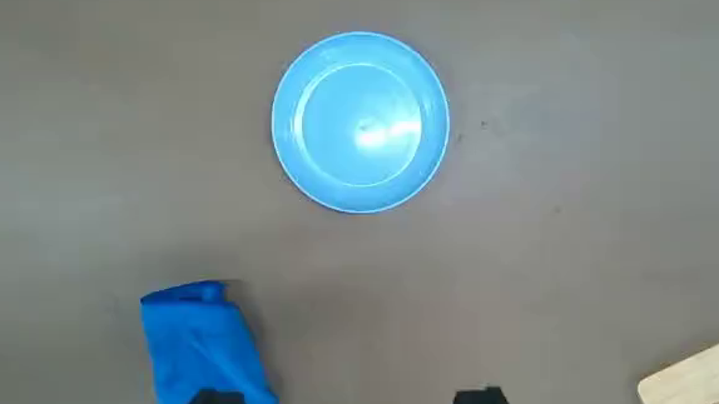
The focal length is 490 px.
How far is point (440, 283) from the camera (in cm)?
59.2
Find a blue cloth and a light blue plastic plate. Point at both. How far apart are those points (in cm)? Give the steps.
Blue cloth: at (199, 340), depth ≈ 56.5 cm
Light blue plastic plate: at (361, 110), depth ≈ 55.4 cm
Offset in the image plane ≈ 32.7 cm
Depth offset = 56.5 - 55.4 = 1.1 cm
Distance = sqrt(offset in the image plane^2 + depth offset^2) = sqrt(32.7^2 + 1.1^2) = 32.7 cm
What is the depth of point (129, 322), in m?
0.60
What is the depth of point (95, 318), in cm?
59.6
